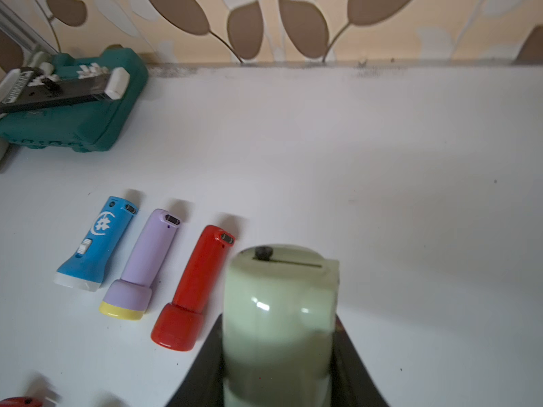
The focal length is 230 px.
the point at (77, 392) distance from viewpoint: 26.8 cm
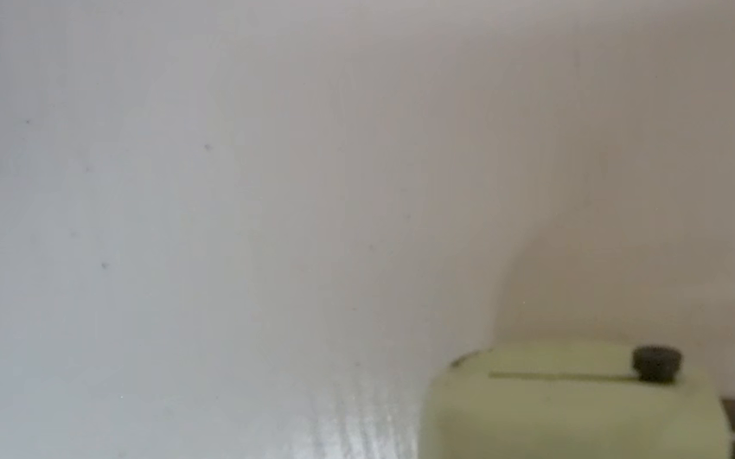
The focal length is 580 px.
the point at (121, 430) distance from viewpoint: 10.8 cm
